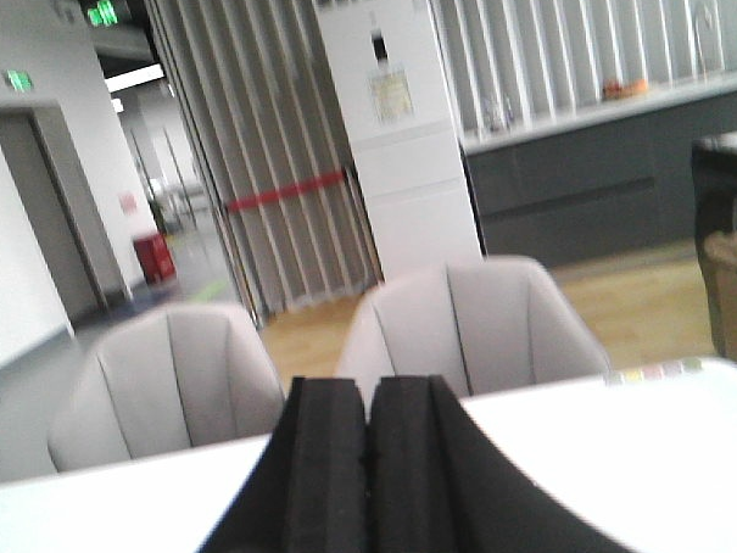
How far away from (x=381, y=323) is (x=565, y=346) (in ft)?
1.07

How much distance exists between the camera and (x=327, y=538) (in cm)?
7.6

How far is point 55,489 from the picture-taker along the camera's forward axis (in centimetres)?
100.9

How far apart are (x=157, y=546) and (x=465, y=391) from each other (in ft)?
1.90

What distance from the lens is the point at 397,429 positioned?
0.323 feet

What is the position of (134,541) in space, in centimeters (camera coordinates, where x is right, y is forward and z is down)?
(-31.6, 82.1, 35.7)

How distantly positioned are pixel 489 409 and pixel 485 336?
213 mm

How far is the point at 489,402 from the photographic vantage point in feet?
3.08

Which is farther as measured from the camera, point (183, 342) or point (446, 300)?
point (183, 342)

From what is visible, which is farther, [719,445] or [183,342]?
[183,342]

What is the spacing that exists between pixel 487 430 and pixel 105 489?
611 mm

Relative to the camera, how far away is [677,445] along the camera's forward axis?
0.75 meters

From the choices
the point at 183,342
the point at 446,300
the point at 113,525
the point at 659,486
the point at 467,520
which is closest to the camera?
the point at 467,520

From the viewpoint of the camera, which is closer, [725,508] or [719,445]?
[725,508]

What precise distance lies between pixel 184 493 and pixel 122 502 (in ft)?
0.34

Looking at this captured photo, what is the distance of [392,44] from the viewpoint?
303.2cm

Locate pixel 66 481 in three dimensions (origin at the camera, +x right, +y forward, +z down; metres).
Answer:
(-0.513, 1.028, 0.348)

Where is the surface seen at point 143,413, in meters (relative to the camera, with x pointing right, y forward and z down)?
(-0.482, 1.290, 0.292)

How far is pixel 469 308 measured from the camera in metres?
1.12

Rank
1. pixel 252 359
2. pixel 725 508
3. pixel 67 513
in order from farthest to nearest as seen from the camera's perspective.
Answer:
pixel 252 359, pixel 67 513, pixel 725 508

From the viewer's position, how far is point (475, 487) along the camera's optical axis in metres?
0.08

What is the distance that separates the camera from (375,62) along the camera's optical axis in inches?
121.01
